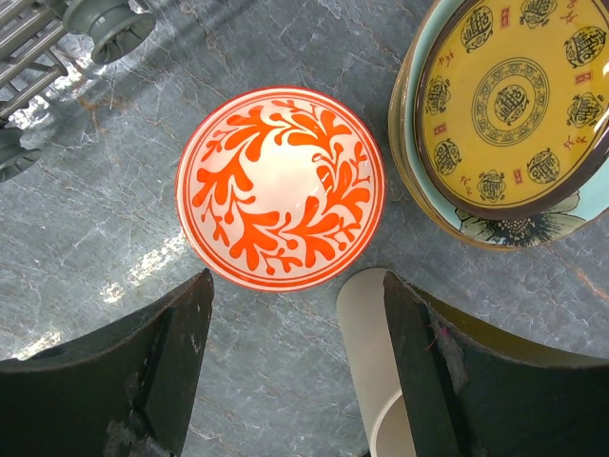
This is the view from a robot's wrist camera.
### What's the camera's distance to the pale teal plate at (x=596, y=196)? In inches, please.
approx. 10.5 inches

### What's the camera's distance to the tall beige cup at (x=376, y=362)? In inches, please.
approx. 7.8 inches

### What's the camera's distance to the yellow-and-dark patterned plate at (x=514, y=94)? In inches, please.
approx. 9.4 inches

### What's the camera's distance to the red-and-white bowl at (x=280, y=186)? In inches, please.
approx. 9.7 inches

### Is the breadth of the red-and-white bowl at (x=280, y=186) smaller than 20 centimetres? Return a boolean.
true

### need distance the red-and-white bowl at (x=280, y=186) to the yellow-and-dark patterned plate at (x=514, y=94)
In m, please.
approx. 0.163 metres

